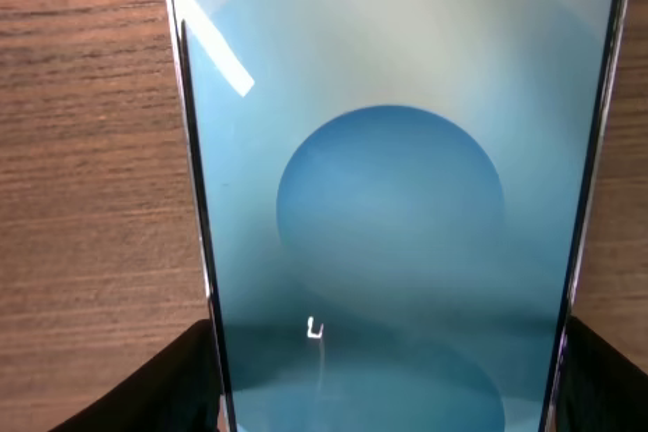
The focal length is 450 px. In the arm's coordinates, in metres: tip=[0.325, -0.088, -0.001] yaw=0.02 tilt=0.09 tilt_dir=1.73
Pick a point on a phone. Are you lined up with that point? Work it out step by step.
Phone: at (395, 63)
Spot straight below the gripper: (384, 344)
Gap right in the picture ≈ 0.001 m
Gap up in the picture ≈ 0.057 m
Picture right, in the arm's axes = (cos(yaw), sin(yaw)) = (cos(0.02), sin(0.02)) = (1.000, 0.020)
Picture up, in the arm's axes = (-sin(yaw), cos(yaw)) = (-0.020, 1.000)
Move = gap right * picture right + gap up * picture up = 0.001 * (1.000, 0.020) + 0.057 * (-0.020, 1.000) = (0.000, 0.057) m
Target = tip + move = (0.325, -0.088) + (0.000, 0.057) = (0.325, -0.031) m
Length of the move = sqrt(0.000^2 + 0.057^2) = 0.057 m
Lined up (within 0.02 m)? 0.057 >= 0.02, so no
